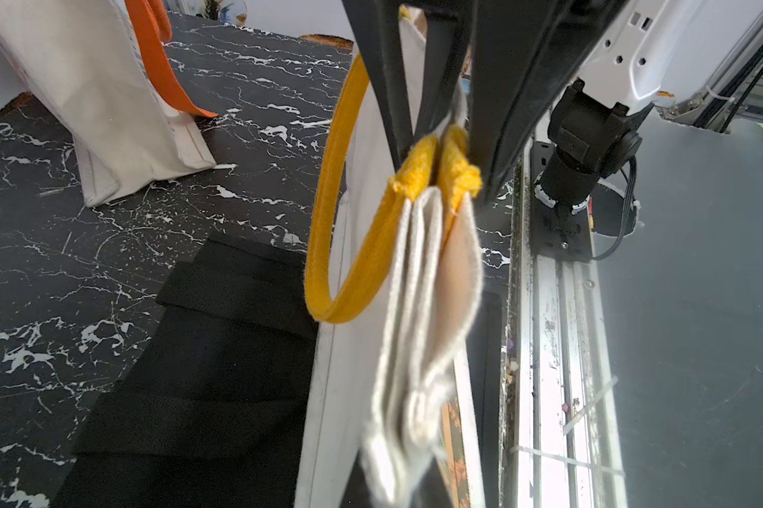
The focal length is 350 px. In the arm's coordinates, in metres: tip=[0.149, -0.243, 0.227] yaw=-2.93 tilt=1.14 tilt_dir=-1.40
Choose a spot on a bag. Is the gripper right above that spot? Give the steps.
Bag: pixel (412, 350)
Spot straight below the gripper: (398, 447)
Gap right in the picture ≈ 0.001 m
Gap up in the picture ≈ 0.012 m
Picture right, in the arm's axes = (cos(yaw), sin(yaw)) = (cos(-2.93), sin(-2.93)) = (-0.978, -0.210)
Picture up, in the arm's axes = (-sin(yaw), cos(yaw)) = (0.210, -0.978)
Move = gap right * picture right + gap up * picture up = 0.001 * (-0.978, -0.210) + 0.012 * (0.210, -0.978) = (0.002, -0.012) m
Goal = tip + move = (0.149, -0.243) + (0.002, -0.012) = (0.151, -0.255) m
Length of the move = sqrt(0.002^2 + (-0.012)^2) = 0.012 m
Lined up (within 0.02 m)? 0.012 < 0.02, so yes
